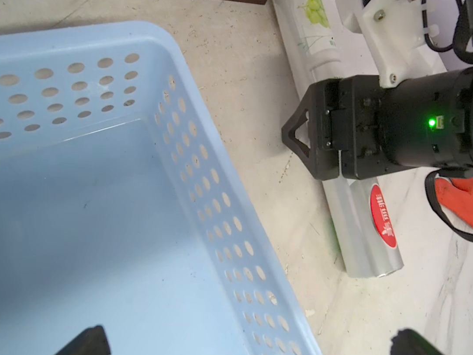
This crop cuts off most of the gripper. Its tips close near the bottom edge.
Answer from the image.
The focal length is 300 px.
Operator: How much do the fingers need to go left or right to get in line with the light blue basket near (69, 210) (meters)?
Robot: 0.123 to the left
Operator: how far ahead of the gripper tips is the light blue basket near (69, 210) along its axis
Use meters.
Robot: 0.104
